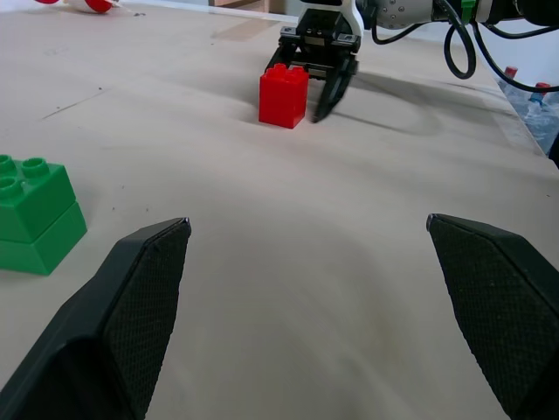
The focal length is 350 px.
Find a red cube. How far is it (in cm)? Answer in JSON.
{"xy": [284, 87], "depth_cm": 27.3}
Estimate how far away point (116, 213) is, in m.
0.190
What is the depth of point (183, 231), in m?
0.098
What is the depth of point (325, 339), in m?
0.133
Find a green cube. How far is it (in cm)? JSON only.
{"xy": [36, 187], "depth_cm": 13.8}
